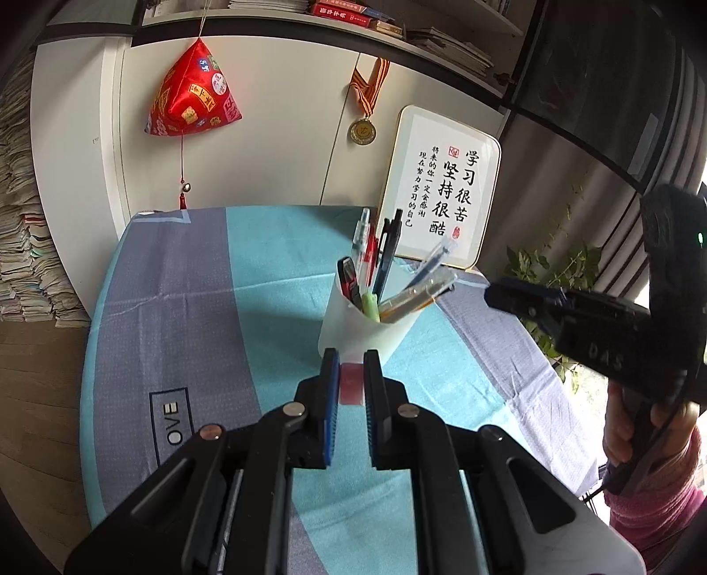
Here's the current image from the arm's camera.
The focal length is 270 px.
[INFO] distant one of the pen cup at <367, 327>, point <229, 458>: the pen cup at <367, 327>
[INFO] point <258, 101> depth (from camera): 17.6 inches
[INFO] point <434, 362> z-depth: 11.5 inches
[INFO] point <241, 88> distance from viewpoint: 16.1 inches
[INFO] nearer of point <155, 240> and point <226, 185>: point <155, 240>
[INFO] depth to point <294, 431>: 2.9 inches
[INFO] measured distance the pen cup at <367, 327> to point <226, 185>: 21.9 inches
[INFO] distance point <155, 240> to point <229, 458>: 14.3 inches
